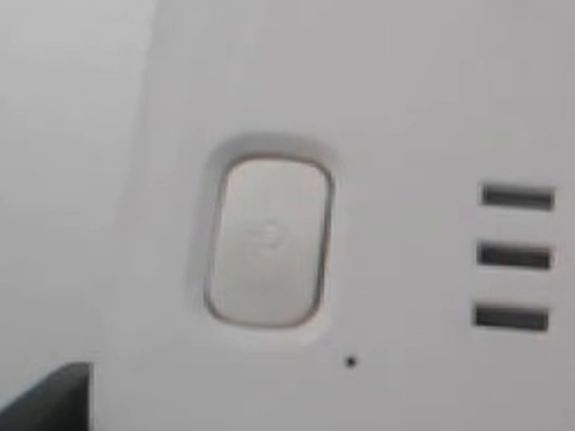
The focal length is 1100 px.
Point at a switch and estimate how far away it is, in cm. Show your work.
Position in the image: (269, 240)
Endpoints: (258, 327), (282, 159)
Size in pixels = sqrt((282 - 258)^2 + (327 - 159)^2) = 170 px
True size ≈ 1.6 cm
Distance from the camera = focal length * true size / size in pixels = 1100 * 1.6 / 170 = 10.4 cm
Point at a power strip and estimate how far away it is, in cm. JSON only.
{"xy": [457, 318], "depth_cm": 9.8}
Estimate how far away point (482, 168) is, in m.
0.103
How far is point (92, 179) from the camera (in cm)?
14.0
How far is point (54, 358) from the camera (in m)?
0.133
